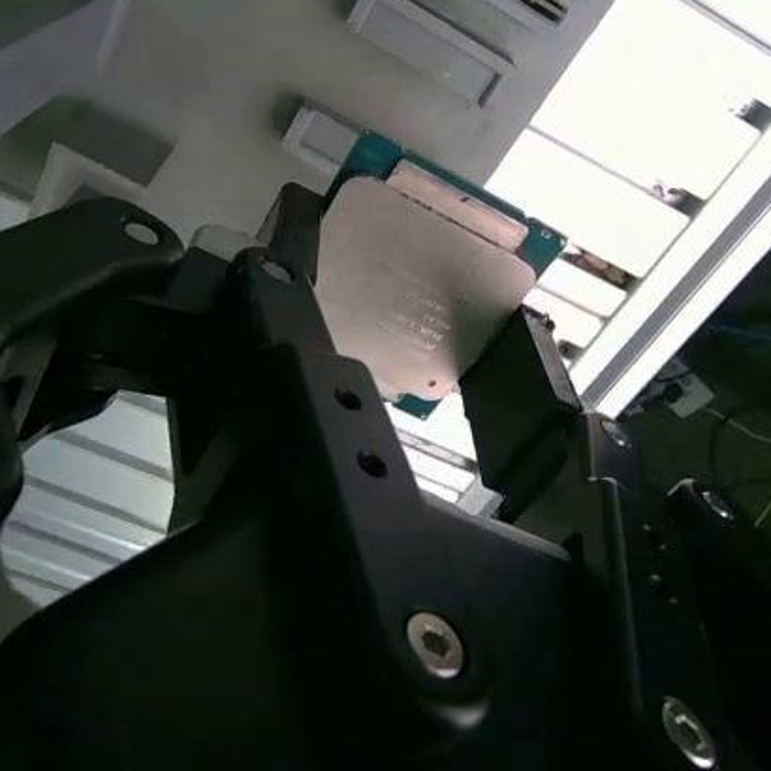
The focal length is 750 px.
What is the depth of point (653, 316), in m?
0.319
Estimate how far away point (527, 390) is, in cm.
13.9
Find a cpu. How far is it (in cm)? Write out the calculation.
Pixel: (422, 288)
Endpoints: (322, 216), (496, 332)
Apparent span = sqrt((496 - 322)**2 + (332 - 216)**2) = 209 px
Actual span ~ 4.3 cm
Depth = focal length * actual span / apparent span = 750 * 4.3 / 209 = 15.4 cm
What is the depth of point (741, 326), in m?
1.220
